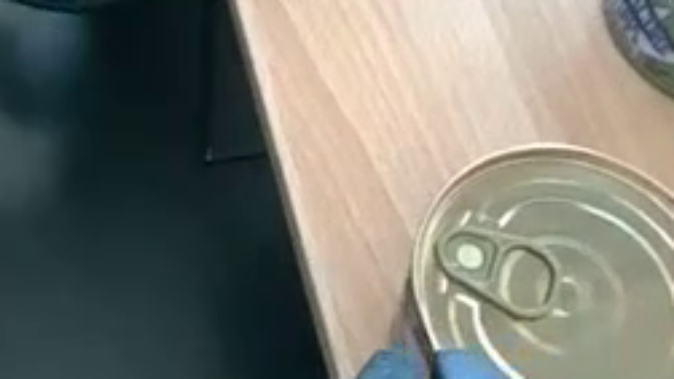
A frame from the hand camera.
the gold pull-tab lid @ column 476, row 251 distance from viewpoint: 0.226 m
the gold-lidded tin @ column 570, row 283 distance from viewpoint: 0.229 m
line length the gold-lidded tin @ column 570, row 283 to the gold pull-tab lid @ column 476, row 251: 0.026 m
